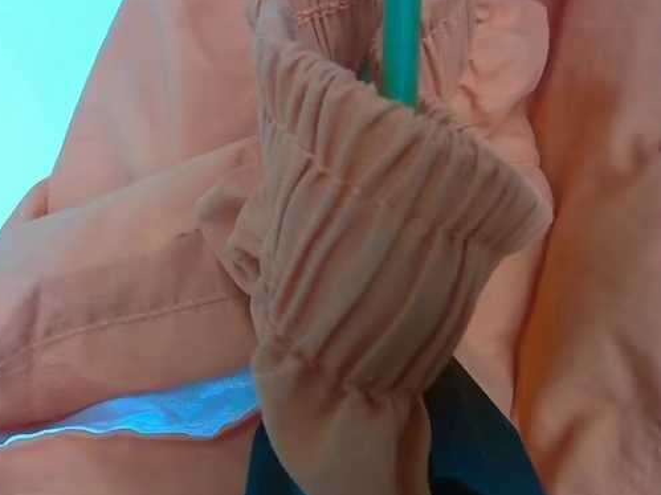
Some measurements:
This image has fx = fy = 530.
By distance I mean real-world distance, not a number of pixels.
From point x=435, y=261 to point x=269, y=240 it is 2.1cm.
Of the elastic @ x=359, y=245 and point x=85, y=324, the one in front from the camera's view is the elastic @ x=359, y=245.
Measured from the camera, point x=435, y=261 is 6.0cm away.
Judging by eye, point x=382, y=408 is 6.0cm from the camera.
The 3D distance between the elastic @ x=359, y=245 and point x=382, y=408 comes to 1.9cm.
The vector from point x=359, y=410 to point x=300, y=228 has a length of 2.2cm.
